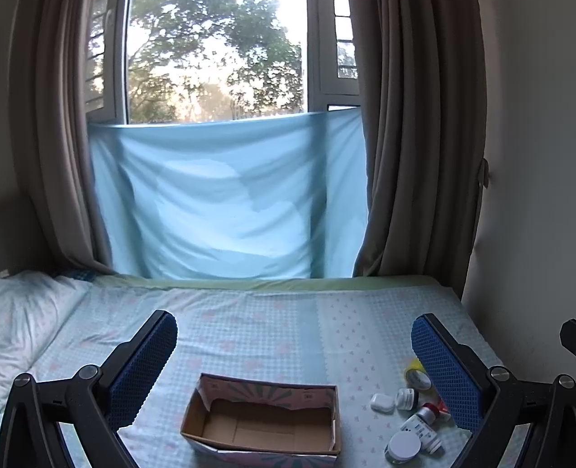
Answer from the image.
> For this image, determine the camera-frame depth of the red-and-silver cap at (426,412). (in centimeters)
roughly 48 centimeters
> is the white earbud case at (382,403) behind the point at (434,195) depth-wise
nope
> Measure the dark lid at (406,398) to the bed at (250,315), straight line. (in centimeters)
roughly 56 centimeters
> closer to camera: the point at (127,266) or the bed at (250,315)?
the bed at (250,315)
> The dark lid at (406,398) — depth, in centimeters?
roughly 53 centimeters
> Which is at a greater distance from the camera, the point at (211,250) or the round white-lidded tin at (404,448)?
the point at (211,250)
